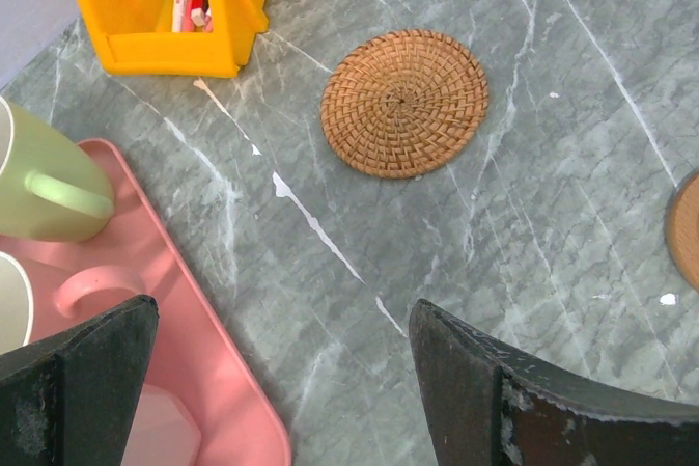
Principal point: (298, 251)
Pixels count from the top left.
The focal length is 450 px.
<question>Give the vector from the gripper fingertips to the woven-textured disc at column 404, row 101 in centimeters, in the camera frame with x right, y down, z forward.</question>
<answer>(7.5, -11.5, 14.1)</answer>
